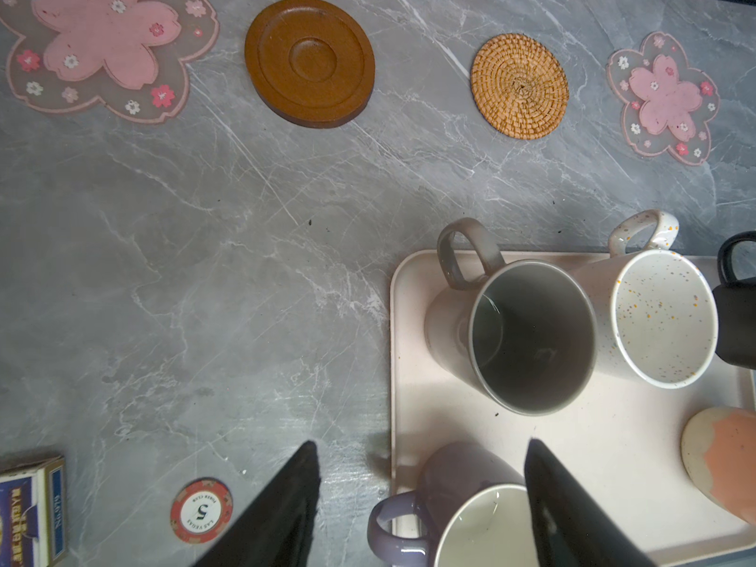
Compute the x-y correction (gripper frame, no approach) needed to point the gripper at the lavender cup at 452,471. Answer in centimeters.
The sideways and vertical offset from the gripper's axis to the lavender cup at 452,471 is 2.3 cm to the right and 13.0 cm down.
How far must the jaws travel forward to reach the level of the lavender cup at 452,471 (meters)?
Measured along the approach axis, the fingertips are short of the lavender cup at 452,471 by 0.083 m.
